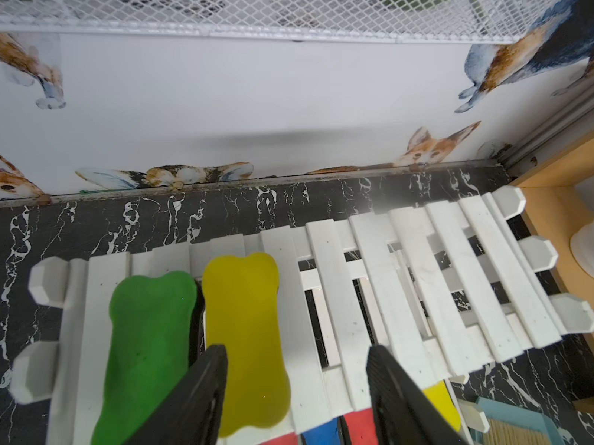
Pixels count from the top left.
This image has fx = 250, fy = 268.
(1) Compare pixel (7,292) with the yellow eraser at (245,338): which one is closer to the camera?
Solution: yellow eraser at (245,338)
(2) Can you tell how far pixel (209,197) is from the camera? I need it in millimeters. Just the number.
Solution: 467
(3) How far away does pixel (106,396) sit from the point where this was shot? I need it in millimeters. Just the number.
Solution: 101
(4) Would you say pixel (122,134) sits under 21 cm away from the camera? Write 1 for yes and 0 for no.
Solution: 0
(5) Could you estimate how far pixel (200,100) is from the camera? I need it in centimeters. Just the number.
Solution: 34.1
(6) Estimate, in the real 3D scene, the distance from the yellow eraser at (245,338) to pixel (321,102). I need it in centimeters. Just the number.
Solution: 35.2
